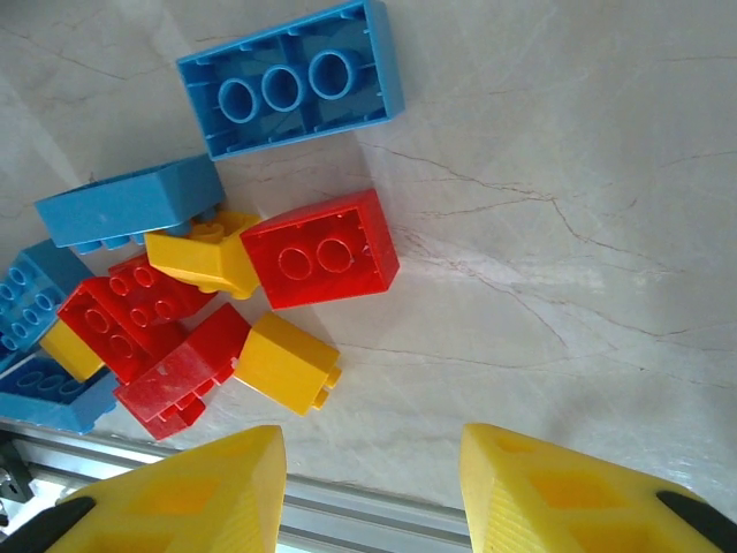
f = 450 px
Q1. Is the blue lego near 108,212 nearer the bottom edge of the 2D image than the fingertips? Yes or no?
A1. No

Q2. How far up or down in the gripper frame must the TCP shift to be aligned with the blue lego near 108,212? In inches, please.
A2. Up by 0.9 in

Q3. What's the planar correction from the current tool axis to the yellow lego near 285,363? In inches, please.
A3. Left by 1.4 in / down by 1.8 in

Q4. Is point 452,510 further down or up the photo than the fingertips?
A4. Down

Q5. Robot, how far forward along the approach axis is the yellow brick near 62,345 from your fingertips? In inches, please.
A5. 5.0 in

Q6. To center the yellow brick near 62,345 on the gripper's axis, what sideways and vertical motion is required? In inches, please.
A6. Left by 6.3 in / down by 2.5 in

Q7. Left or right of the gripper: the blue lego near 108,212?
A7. Left

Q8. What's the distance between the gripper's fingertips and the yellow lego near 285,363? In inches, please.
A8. 4.2 in

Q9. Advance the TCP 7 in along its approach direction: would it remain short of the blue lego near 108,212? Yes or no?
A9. No

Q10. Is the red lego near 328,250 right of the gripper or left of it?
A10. Left

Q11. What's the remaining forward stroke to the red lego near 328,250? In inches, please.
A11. 3.0 in

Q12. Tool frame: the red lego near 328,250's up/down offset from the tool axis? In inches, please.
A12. Up by 0.5 in

